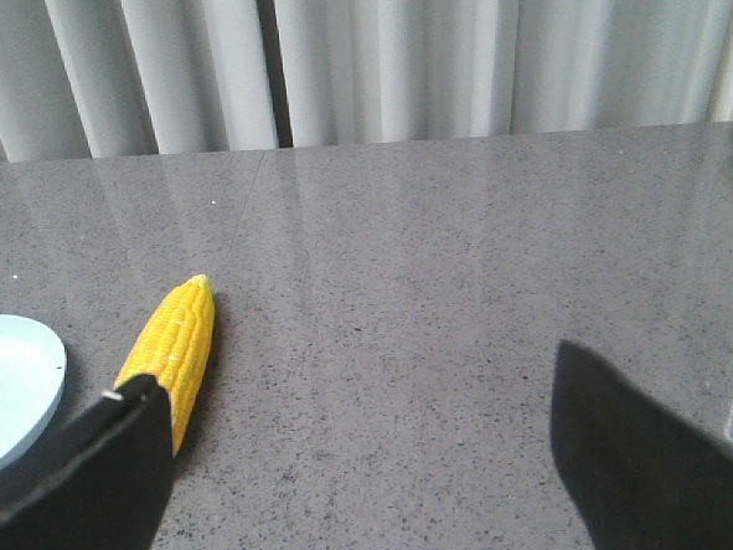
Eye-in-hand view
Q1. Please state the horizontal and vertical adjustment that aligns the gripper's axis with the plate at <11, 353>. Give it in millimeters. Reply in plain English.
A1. To line the gripper up with the plate at <11, 353> in its own frame, it should move 261 millimetres left and 167 millimetres down.

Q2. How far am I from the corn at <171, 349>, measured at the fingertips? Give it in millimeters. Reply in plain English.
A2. From the fingertips, the distance to the corn at <171, 349> comes to 302 millimetres.

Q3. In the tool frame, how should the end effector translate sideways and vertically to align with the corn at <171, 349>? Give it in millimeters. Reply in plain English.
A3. Aligning the claw with the corn at <171, 349> in the gripper's frame takes 121 millimetres left and 129 millimetres down.

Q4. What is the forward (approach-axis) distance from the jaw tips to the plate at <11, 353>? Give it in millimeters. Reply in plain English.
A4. The forward distance from the fingertips along the approach axis to the plate at <11, 353> is 304 millimetres.

